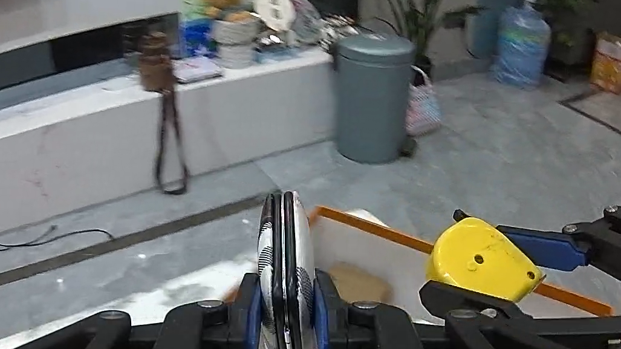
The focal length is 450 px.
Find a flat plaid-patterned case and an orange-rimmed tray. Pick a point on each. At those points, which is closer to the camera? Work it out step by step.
Flat plaid-patterned case: at (288, 300), depth ≈ 11.0 cm
Orange-rimmed tray: at (572, 299), depth ≈ 30.9 cm
Depths: 11.0 < 30.9
Closer to the camera: flat plaid-patterned case
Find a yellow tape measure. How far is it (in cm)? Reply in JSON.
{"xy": [481, 260], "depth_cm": 18.4}
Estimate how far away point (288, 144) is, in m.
1.564
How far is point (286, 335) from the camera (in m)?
0.111
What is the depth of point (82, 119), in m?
1.179
